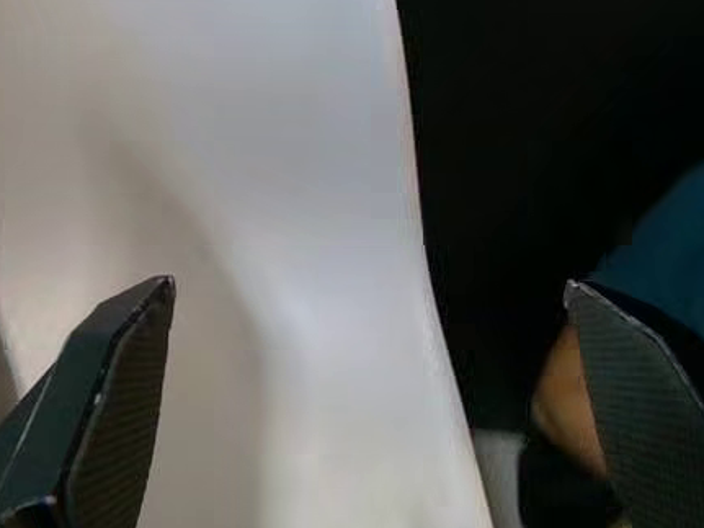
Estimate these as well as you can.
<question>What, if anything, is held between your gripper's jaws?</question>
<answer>Nothing is clearly held.</answer>
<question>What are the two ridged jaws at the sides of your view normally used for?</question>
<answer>Gripping and holding objects.</answer>
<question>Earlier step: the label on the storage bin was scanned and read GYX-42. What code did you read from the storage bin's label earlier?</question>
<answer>GYX-42</answer>
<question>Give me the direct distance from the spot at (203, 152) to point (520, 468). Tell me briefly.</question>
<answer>Around 43.5 cm.</answer>
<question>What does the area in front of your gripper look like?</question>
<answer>A smooth, pale surface fills the left and middle, with a very dark area to its right.</answer>
